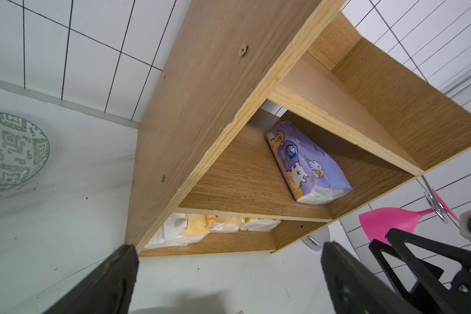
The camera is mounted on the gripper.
> If a grasp were aimed at the exact centre of this view, on which side of the purple pack would the gripper close, left or right? Answer in JSON.
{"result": "left"}
> Would someone who claims the purple pack lies right of the image centre be mistaken? Answer in JSON.
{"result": "no"}
